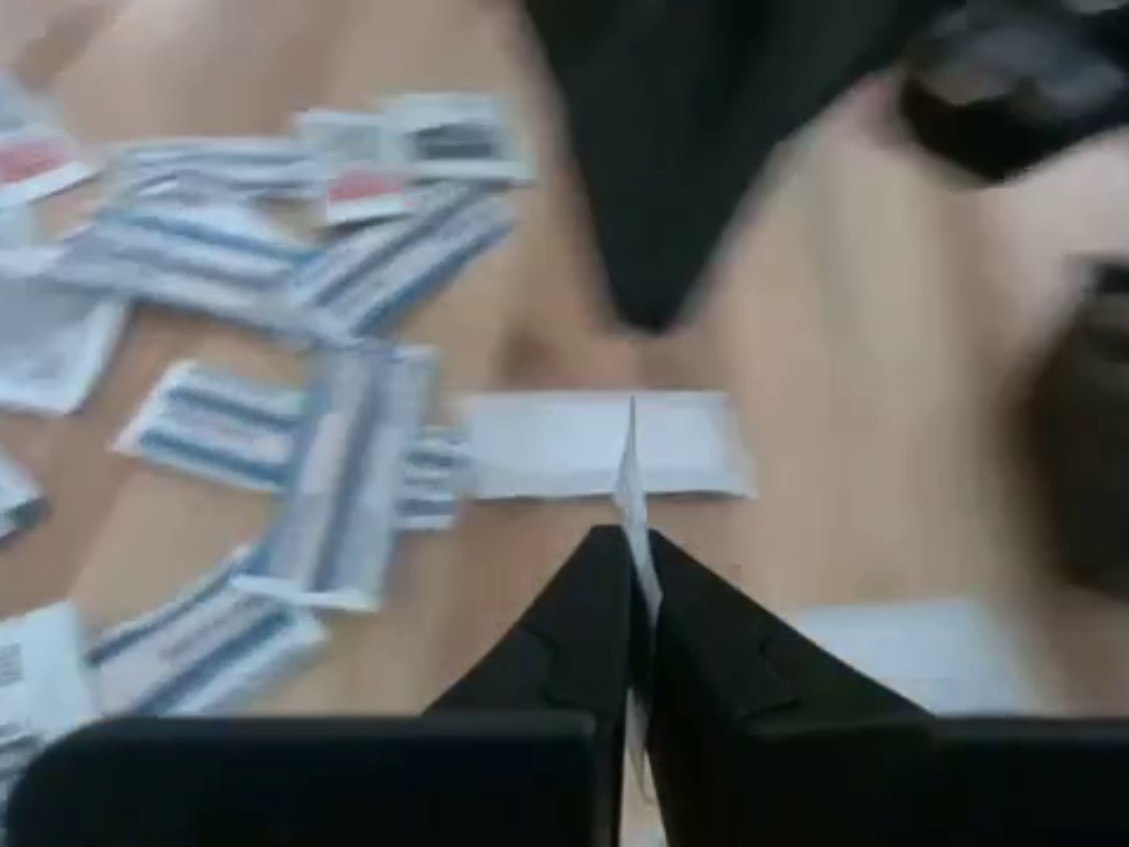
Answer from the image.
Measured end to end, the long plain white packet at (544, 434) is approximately 8.6 cm.
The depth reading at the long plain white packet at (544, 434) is 22.7 cm.
